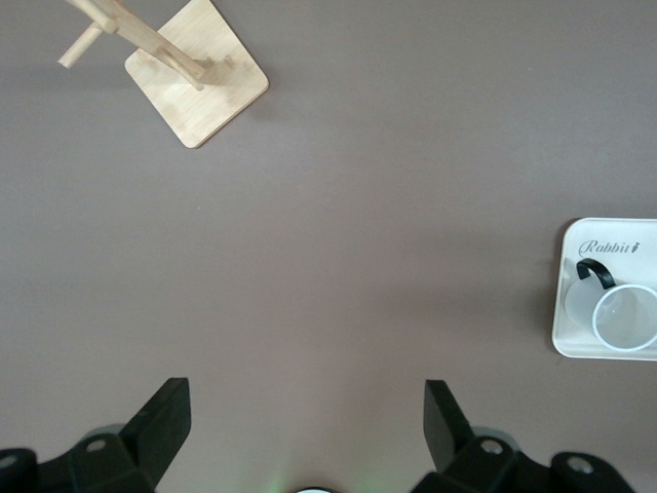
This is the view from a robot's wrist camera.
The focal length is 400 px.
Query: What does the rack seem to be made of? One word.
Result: Wood
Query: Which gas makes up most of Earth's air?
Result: Nitrogen
Query: How far off is the spot at pixel (609, 37) from whoever took this picture?
Result: 0.555 m or so.
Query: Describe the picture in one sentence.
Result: Two black gripper fingers reach over a grey surface with a wooden rack at the top left and a white mug with a black handle on a white tray at the right.
Query: The spot at pixel (167, 123): less than 1 m from camera?
Result: yes
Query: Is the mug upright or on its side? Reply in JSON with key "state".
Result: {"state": "on its side"}
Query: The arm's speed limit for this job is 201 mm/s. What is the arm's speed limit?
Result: The arm's speed limit is 201 mm/s.
